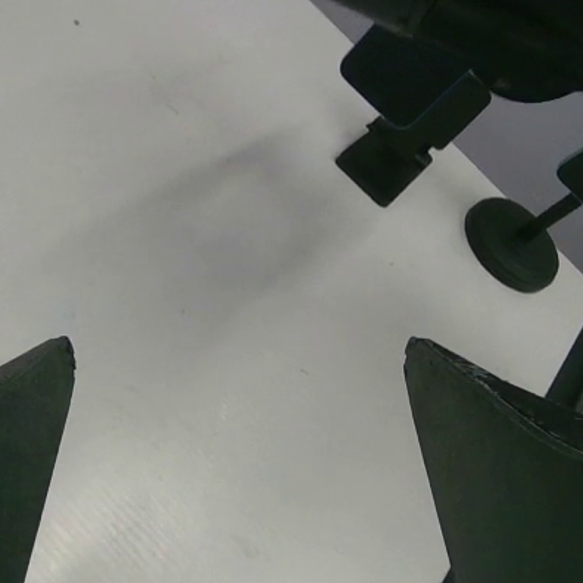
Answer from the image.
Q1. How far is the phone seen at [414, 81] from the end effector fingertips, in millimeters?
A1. 313

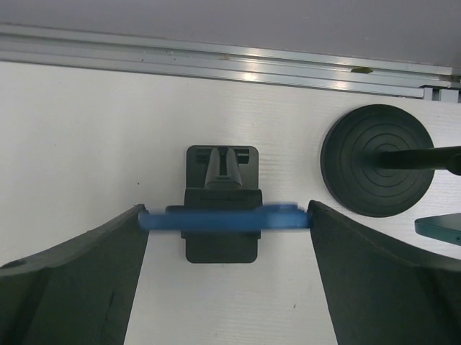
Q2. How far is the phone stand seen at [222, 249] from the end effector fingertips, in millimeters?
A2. 136

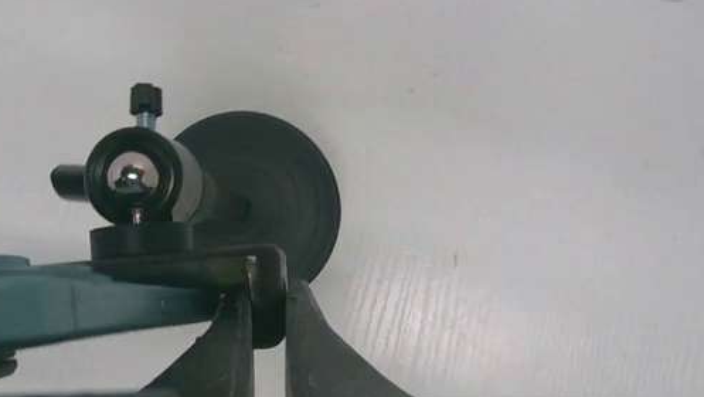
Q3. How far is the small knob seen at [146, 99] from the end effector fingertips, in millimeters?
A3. 69

